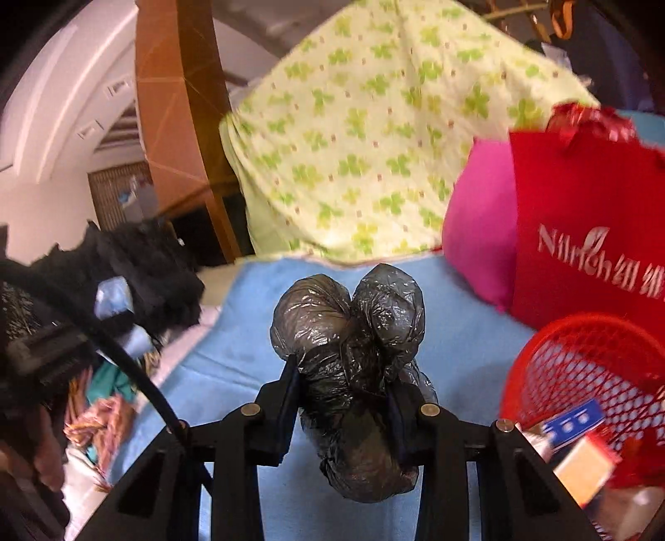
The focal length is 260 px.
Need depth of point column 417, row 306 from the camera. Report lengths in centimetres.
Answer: About 11.4 cm.
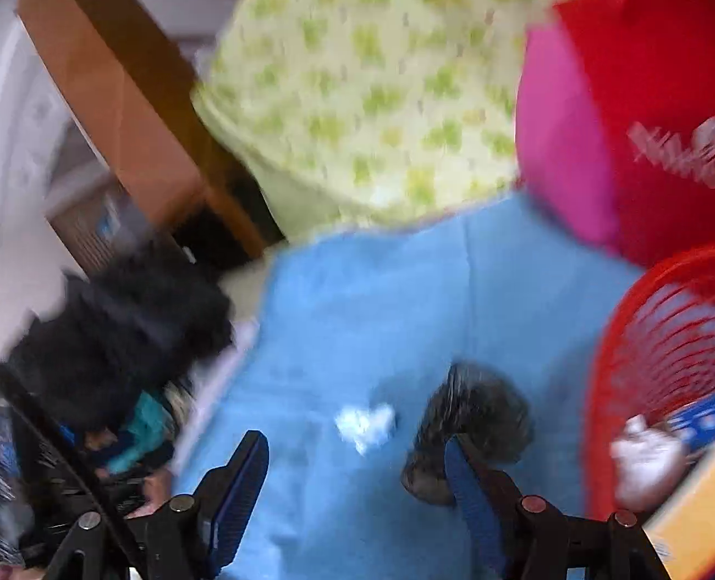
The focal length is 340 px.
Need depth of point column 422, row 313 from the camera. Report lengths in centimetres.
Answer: About 49.4 cm.
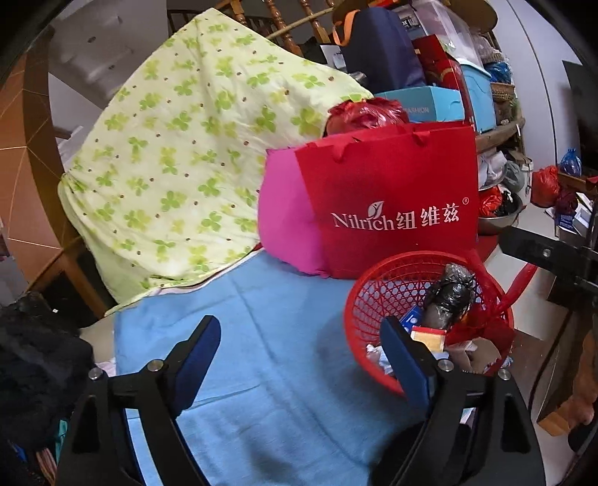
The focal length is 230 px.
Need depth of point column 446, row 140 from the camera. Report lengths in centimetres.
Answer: About 26.8 cm.
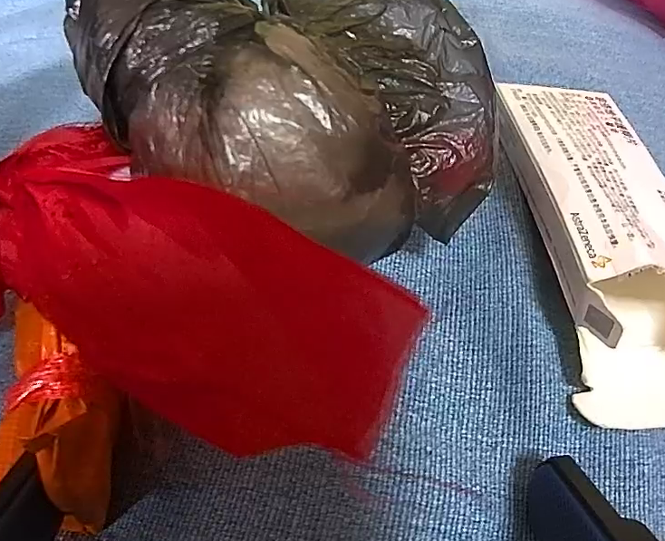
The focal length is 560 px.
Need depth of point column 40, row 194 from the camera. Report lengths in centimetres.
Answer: About 9.8 cm.
